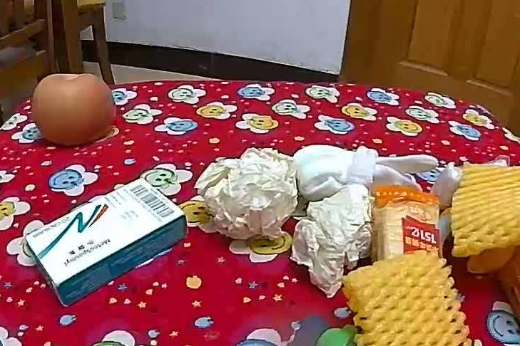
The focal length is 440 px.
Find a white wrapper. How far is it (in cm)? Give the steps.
Location: (249, 194)
Edges: (203, 198), (296, 188)
Span in the image = sqrt((296 - 203)^2 + (198 - 188)^2) = 94 px
True span ≈ 5.4 cm
Distance = focal length * true span / span in the image = 440 * 5.4 / 94 = 25.3 cm
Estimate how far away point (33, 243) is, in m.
0.228
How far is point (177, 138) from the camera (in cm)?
36.7
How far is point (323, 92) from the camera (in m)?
0.458
